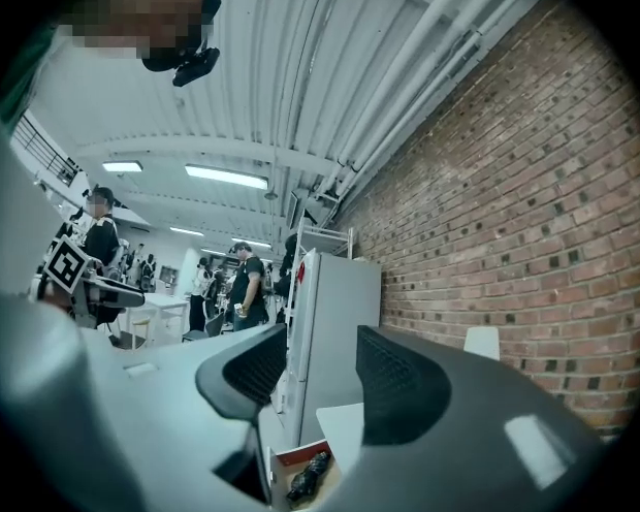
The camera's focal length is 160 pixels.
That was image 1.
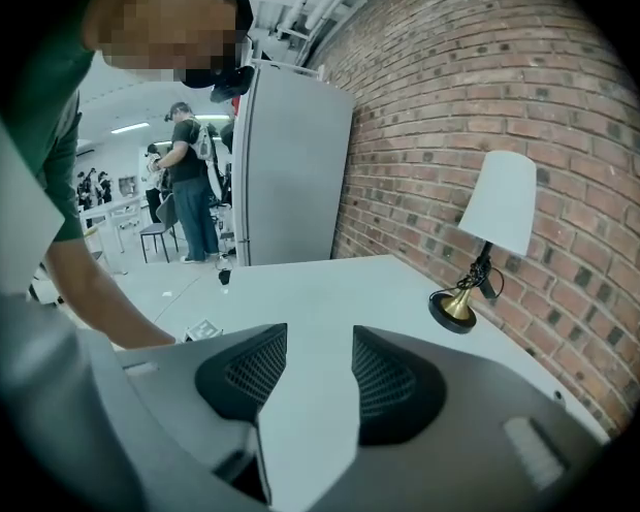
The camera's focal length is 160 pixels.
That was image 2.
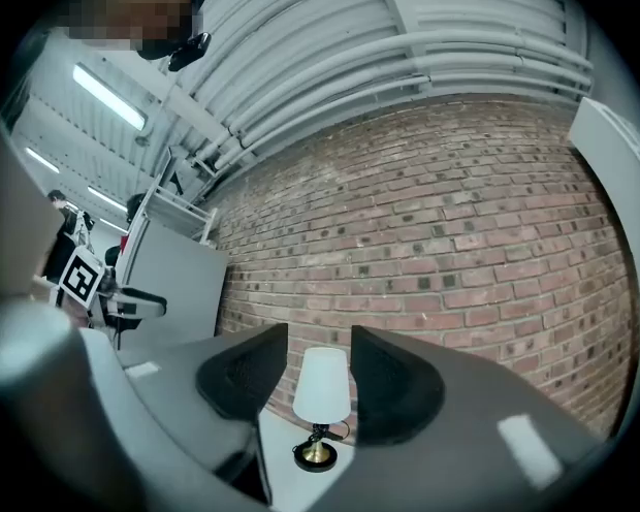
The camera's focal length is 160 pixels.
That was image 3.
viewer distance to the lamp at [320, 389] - 0.32 m
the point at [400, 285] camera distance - 0.48 m
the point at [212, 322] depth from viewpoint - 0.74 m
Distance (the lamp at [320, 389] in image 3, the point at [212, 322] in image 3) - 0.73 m
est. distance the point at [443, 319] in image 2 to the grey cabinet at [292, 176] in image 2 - 0.76 m
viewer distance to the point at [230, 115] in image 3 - 1.11 m
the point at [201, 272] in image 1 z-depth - 2.58 m
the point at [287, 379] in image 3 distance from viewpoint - 0.54 m
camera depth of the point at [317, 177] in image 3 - 0.84 m
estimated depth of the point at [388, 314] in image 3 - 0.46 m
